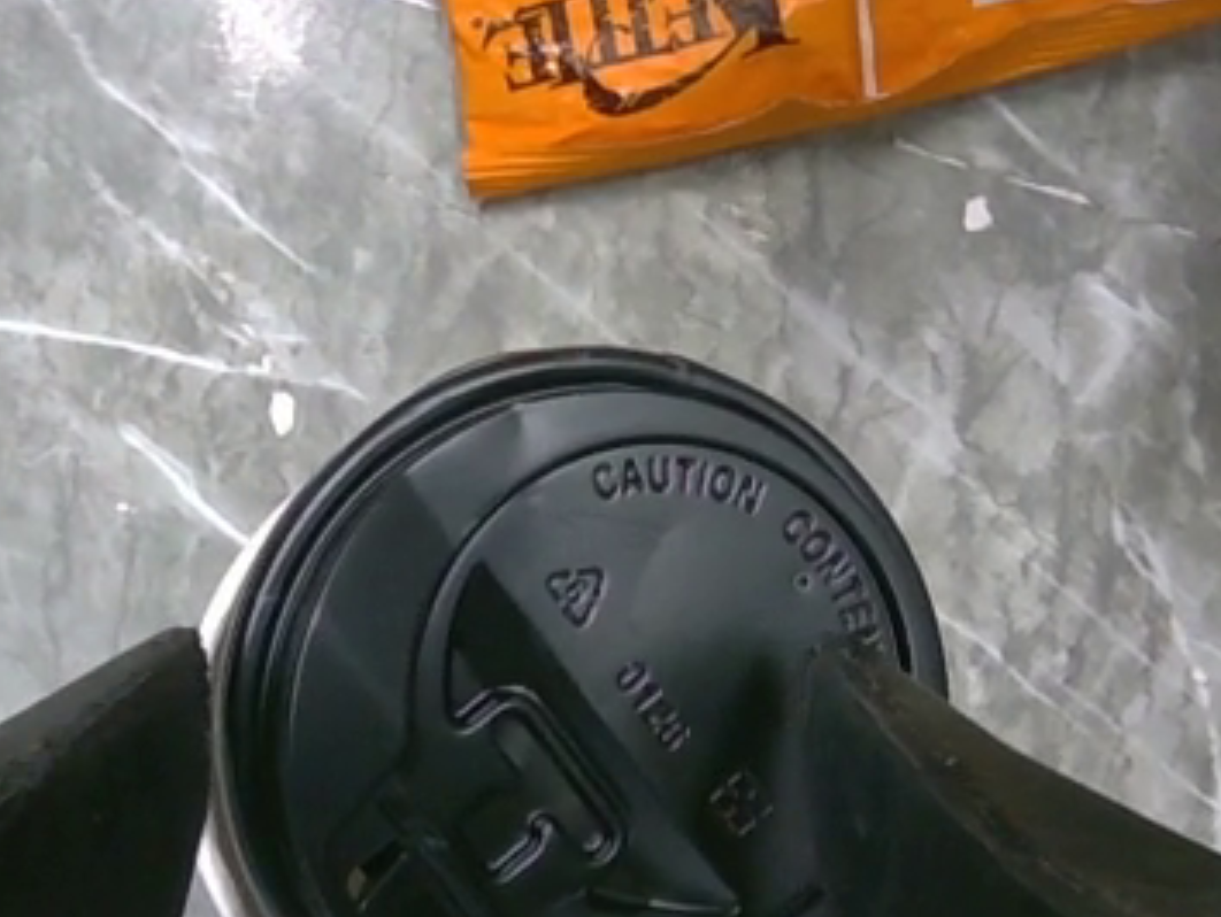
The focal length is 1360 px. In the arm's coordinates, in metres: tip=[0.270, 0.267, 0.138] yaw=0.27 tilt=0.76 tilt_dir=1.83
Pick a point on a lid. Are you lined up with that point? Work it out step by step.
Lid: at (519, 642)
Going straight down, the gripper lands at: (502, 659)
Error right in the picture ≈ 0.001 m
Error up in the picture ≈ 0.002 m
Picture right, in the arm's axes = (cos(yaw), sin(yaw)) = (cos(0.27), sin(0.27)) = (0.964, 0.267)
Picture up, in the arm's axes = (-sin(yaw), cos(yaw)) = (-0.267, 0.964)
Move = error right * picture right + error up * picture up = 0.001 * (0.964, 0.267) + 0.002 * (-0.267, 0.964) = (0.000, 0.002) m
Goal = tip + move = (0.270, 0.267) + (0.000, 0.002) = (0.270, 0.269) m
Distance to move = sqrt(0.000^2 + 0.002^2) = 0.002 m
Lined up (within 0.02 m)? 0.002 < 0.02, so yes
